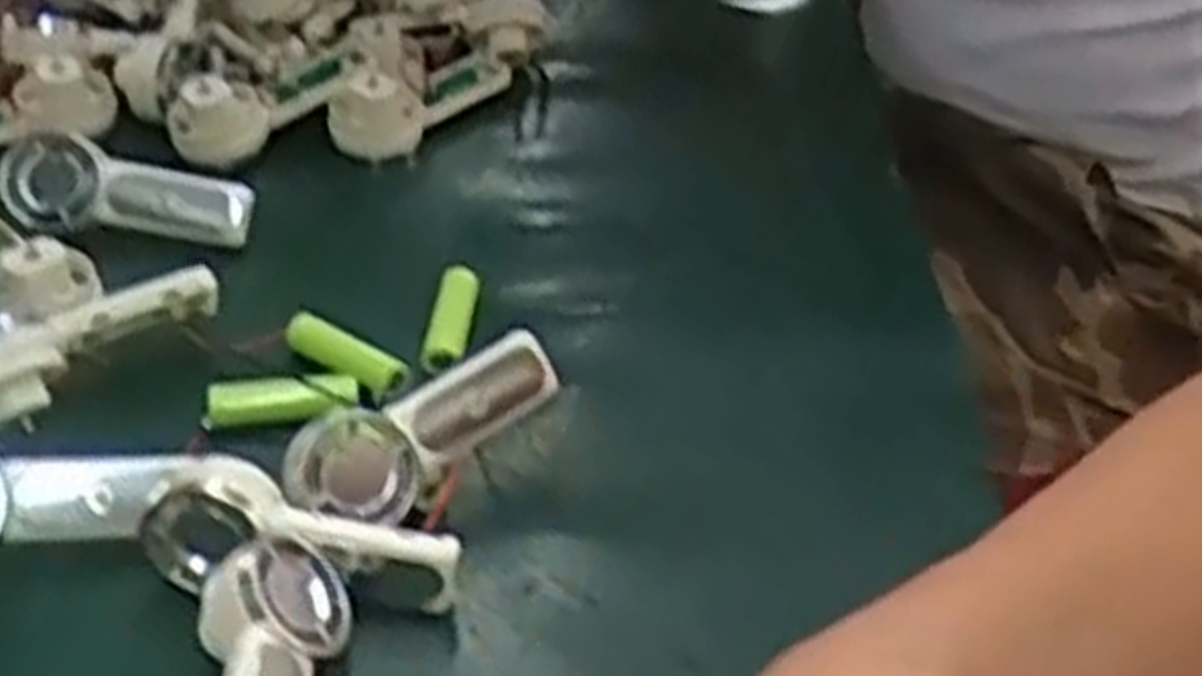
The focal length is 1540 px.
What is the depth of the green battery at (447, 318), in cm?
58.4
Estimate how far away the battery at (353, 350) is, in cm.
56.0
